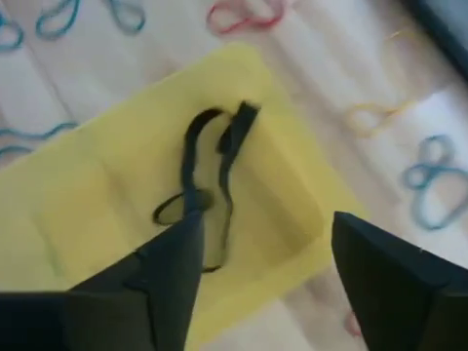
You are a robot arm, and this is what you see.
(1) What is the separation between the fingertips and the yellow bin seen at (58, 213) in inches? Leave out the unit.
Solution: 10.3
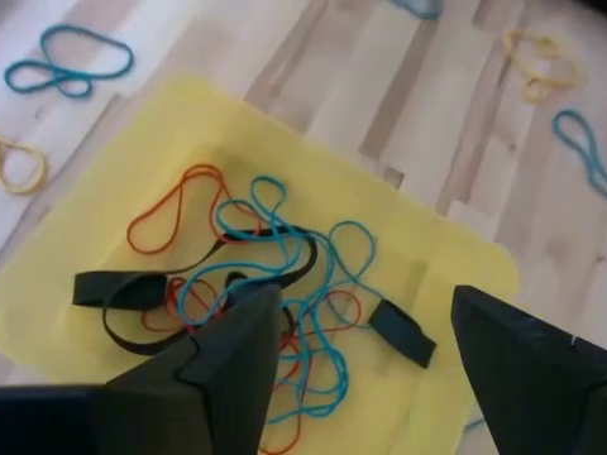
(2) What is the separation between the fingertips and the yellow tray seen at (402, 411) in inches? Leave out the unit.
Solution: 8.0
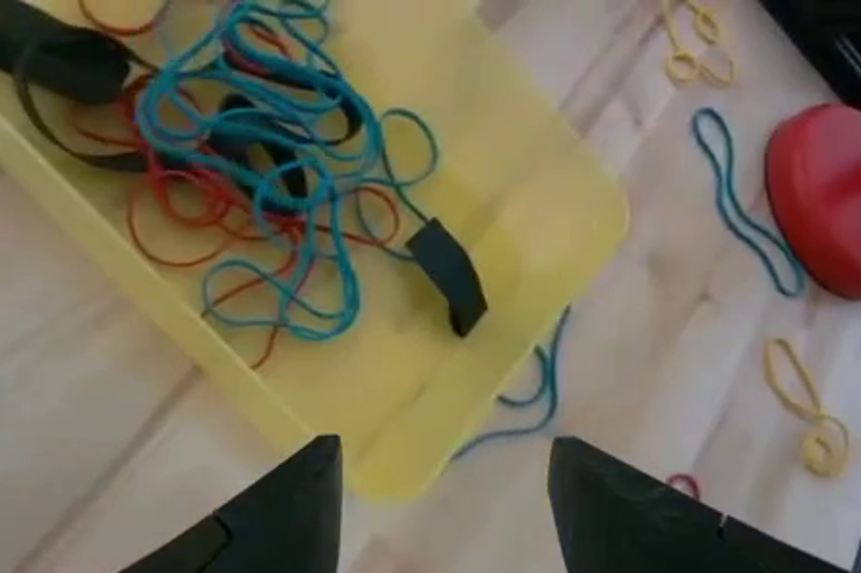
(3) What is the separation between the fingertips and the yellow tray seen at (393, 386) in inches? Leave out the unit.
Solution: 7.0
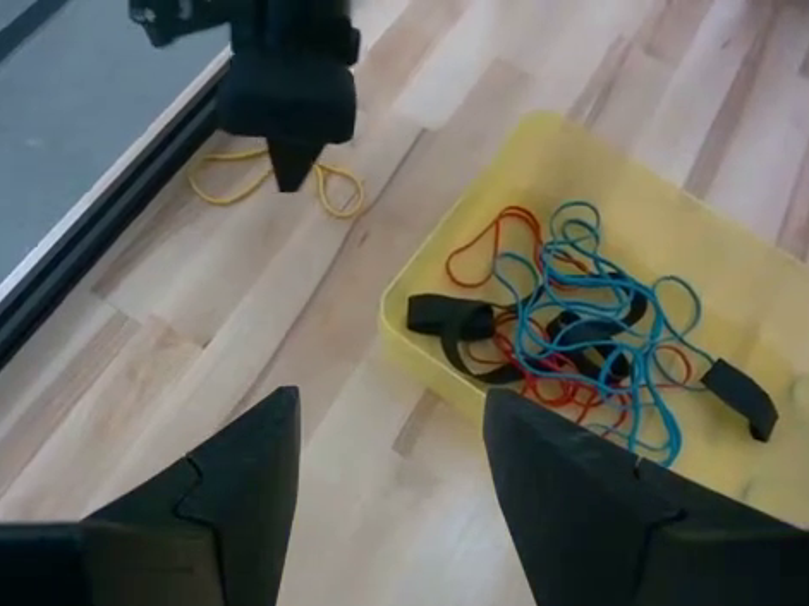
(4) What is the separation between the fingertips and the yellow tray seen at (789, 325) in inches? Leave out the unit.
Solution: 15.8
